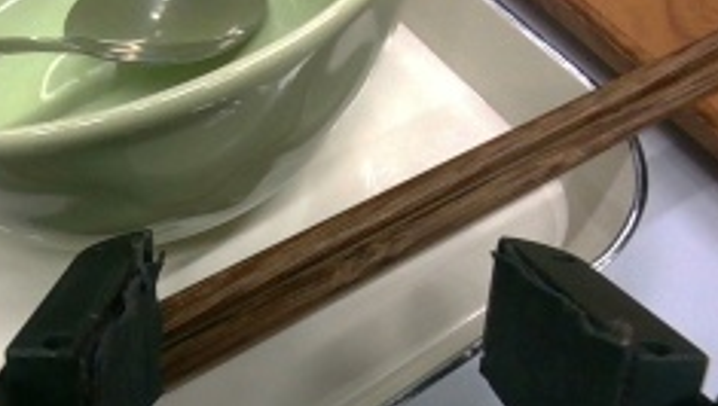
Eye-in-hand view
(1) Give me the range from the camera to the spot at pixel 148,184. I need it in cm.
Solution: From the lens, the spot at pixel 148,184 is about 8.8 cm away.
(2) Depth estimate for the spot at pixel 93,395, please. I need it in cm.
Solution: In this image, the depth of the spot at pixel 93,395 is roughly 6.3 cm.
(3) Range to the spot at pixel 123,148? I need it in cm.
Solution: Looking through the camera, the spot at pixel 123,148 is about 7.7 cm away.
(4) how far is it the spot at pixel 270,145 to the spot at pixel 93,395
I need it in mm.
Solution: The actual distance between the spot at pixel 270,145 and the spot at pixel 93,395 is close to 47 mm.
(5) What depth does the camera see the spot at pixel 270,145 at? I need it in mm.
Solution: The distance between the lens and the spot at pixel 270,145 is 98 mm.
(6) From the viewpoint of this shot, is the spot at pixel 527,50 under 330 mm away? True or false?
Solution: true
